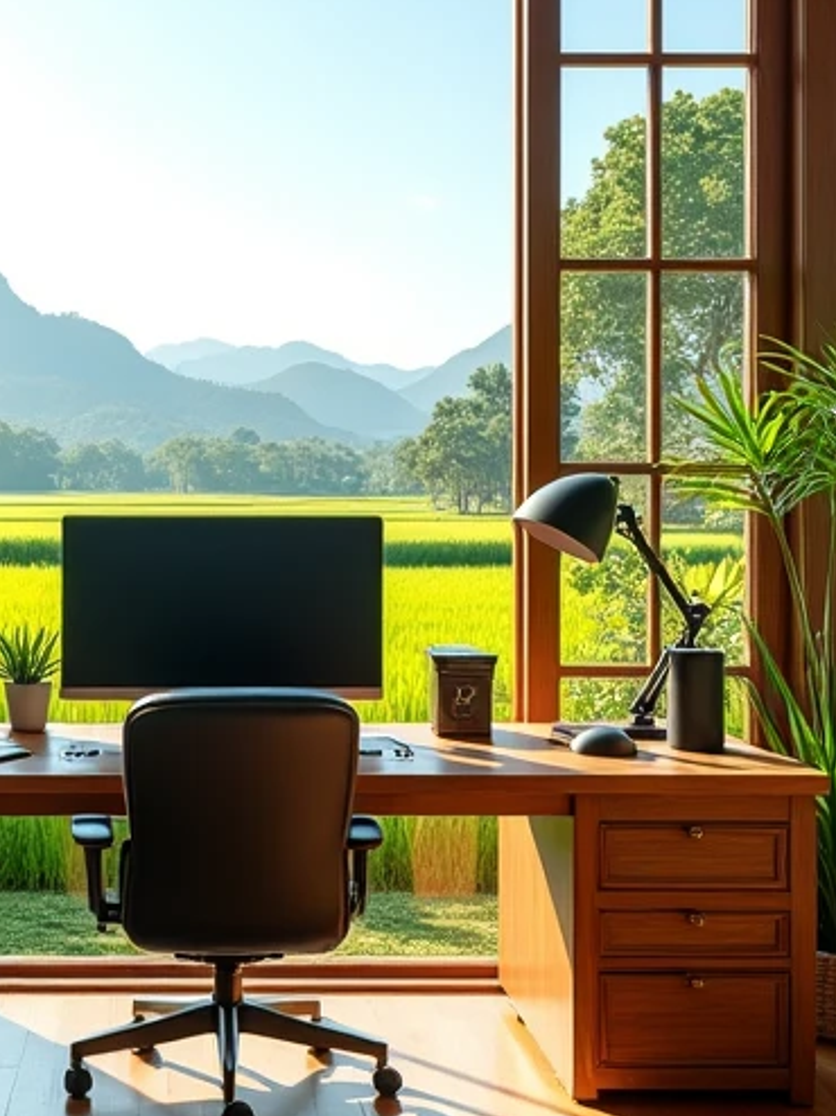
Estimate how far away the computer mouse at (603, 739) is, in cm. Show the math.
Opposite edges: (570, 743), (637, 746)
Physical span ≈ 14.6 cm
Apparent span = √((637 - 570)² + (746 - 743)²) = 67 px
Focal length ≈ 1660 px
Depth = focal length · physical span / apparent span = 1660 · 14.6 / 67 = 361.7 cm
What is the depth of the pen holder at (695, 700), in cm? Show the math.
Opposite edges: (696, 645), (696, 753)
Physical span ≈ 24.1 cm
Apparent span = 753 - 645 = 108 px
Depth = focal length · physical span / apparent span = 1660 · 24.1 / 108 = 370.4 cm
